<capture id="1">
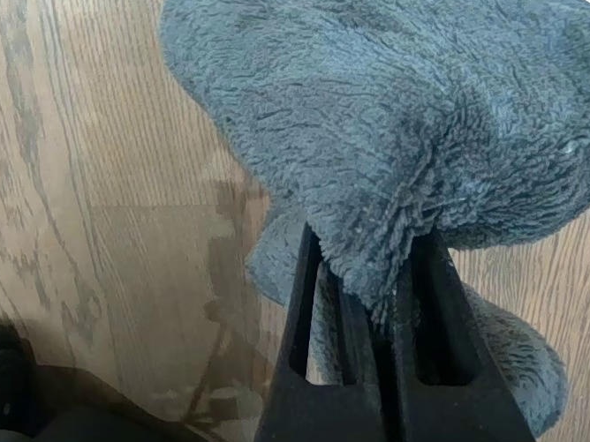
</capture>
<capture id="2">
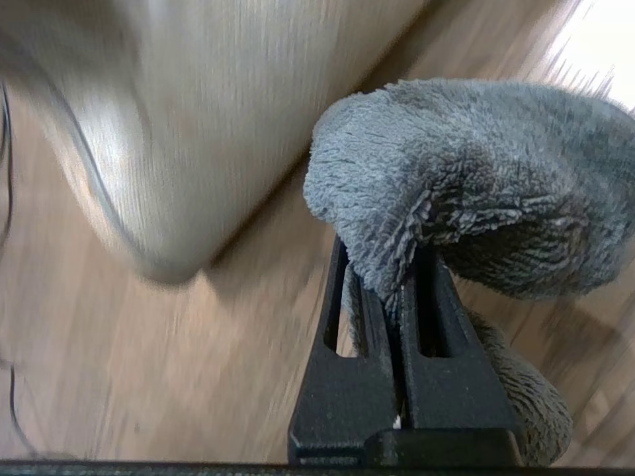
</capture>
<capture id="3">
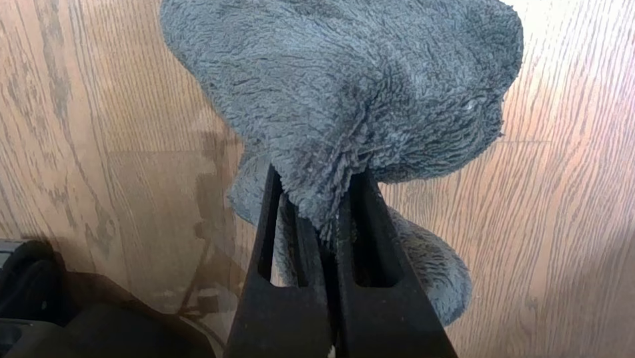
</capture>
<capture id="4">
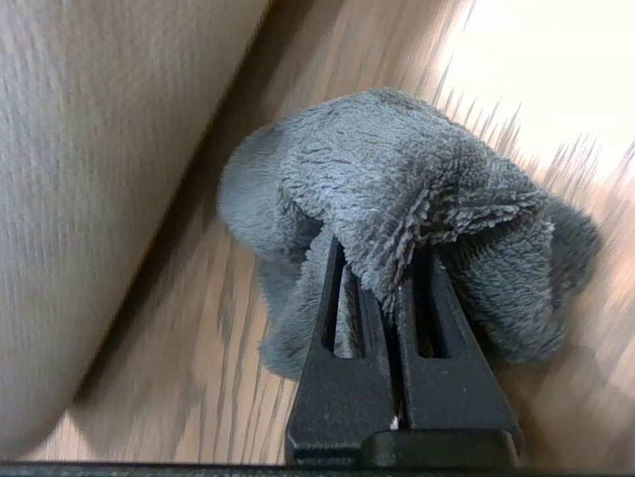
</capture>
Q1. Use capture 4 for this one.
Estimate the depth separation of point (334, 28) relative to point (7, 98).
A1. Around 5.1 centimeters deeper.

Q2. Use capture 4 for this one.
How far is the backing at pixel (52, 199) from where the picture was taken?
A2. It's roughly 17.5 centimeters from the lens.

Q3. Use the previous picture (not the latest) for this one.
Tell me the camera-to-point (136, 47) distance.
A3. Depth: 43.7 centimeters.

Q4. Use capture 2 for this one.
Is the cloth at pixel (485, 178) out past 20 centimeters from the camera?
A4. no

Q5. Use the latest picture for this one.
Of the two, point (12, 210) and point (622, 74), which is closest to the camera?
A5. Pretty sure it's point (622, 74).

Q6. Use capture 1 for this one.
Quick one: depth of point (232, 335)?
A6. I'd estimate 53.8 centimeters.

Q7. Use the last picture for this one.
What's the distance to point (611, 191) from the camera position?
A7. Looks like 14.0 centimeters.

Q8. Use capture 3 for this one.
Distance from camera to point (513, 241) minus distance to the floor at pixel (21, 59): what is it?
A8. By about 8.0 centimeters.

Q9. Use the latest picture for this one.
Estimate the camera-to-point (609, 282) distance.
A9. About 14.1 centimeters.

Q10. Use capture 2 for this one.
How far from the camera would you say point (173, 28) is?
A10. Maybe 27.0 centimeters.

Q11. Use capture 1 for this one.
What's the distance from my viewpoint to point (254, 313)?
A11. 52.8 centimeters from the camera.

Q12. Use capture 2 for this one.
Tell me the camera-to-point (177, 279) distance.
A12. 38.6 centimeters, roughly.

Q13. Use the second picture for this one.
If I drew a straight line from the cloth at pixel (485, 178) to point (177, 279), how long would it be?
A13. Around 32.8 centimeters.

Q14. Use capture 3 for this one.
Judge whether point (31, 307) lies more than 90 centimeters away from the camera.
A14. no

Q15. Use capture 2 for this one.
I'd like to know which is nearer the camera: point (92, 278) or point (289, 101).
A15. Point (289, 101) is in front.

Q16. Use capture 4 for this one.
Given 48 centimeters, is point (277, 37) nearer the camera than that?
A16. yes

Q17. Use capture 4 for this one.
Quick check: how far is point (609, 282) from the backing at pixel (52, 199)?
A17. approx 21.1 centimeters

